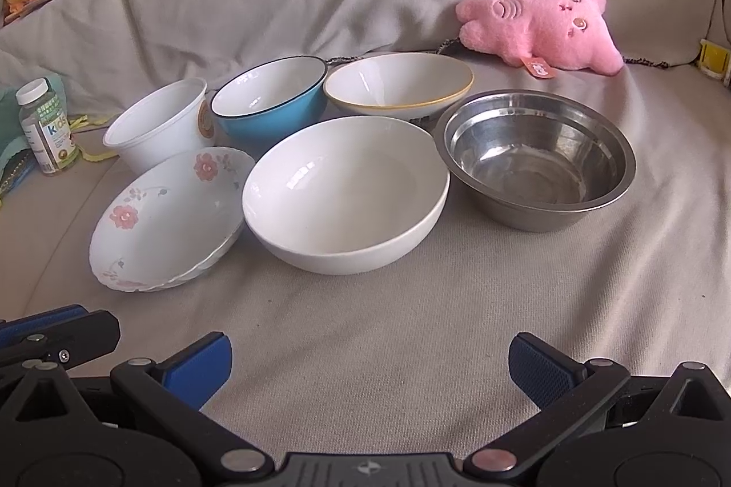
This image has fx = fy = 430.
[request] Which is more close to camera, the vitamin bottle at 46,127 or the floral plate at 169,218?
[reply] the floral plate
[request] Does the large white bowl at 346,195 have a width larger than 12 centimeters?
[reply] yes
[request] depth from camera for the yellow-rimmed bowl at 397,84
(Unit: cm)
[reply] approximately 46.6 centimeters
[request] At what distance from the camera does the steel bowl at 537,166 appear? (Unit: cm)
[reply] approximately 38.0 centimeters
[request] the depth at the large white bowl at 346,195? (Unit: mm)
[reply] approximately 387 millimeters
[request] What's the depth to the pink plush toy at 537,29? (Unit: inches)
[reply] approximately 20.1 inches
